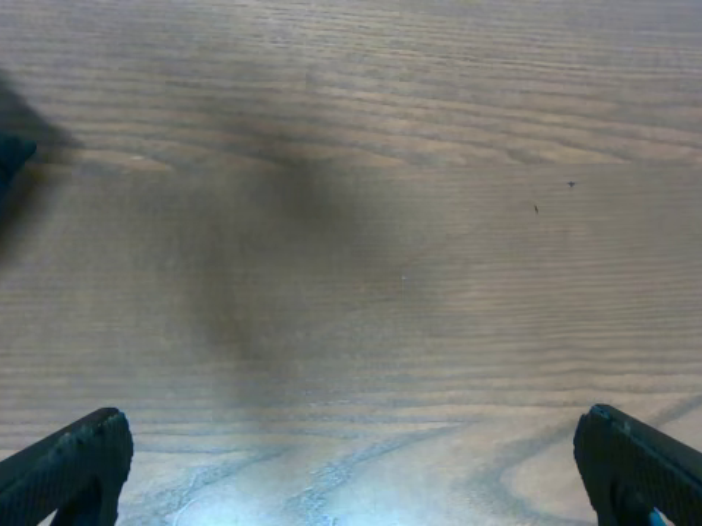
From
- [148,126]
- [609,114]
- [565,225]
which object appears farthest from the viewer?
[609,114]

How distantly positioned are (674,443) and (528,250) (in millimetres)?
279

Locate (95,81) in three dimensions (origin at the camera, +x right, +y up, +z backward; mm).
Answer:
(-175, 124, -325)

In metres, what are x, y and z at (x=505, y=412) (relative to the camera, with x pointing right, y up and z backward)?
(0.101, -0.098, -0.308)

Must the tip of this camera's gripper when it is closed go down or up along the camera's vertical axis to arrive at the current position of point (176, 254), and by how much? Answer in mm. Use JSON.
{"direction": "up", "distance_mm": 39}

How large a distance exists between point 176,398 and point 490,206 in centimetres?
24.7

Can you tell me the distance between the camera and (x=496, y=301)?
326 mm

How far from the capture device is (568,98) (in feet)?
1.25

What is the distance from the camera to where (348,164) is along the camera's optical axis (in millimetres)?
337

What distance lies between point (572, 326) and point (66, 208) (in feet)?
1.13

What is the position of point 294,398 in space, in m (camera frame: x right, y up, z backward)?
(-0.034, -0.083, -0.291)

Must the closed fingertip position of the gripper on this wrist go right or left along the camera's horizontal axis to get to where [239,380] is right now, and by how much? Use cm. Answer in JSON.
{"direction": "left", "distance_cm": 6.8}

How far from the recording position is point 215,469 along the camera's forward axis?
0.900 feet

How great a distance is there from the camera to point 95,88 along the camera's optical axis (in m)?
0.32

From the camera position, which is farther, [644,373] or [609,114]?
[609,114]

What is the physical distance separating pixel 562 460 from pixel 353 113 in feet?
0.91

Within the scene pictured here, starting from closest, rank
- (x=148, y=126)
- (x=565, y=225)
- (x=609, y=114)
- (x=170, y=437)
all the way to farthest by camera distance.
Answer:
1. (x=170, y=437)
2. (x=148, y=126)
3. (x=565, y=225)
4. (x=609, y=114)

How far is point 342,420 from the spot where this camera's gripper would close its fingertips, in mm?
207

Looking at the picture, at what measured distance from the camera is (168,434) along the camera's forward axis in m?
0.28

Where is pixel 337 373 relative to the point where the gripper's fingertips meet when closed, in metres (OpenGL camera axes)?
(-0.009, -0.036, -0.203)

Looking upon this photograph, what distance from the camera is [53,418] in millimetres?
269

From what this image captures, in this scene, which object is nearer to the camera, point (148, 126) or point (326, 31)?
point (148, 126)

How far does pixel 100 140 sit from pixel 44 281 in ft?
0.32

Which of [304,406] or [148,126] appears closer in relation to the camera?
[304,406]

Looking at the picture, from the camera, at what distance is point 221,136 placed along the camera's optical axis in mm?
328

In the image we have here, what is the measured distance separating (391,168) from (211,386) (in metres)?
0.19

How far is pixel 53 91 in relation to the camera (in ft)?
1.04
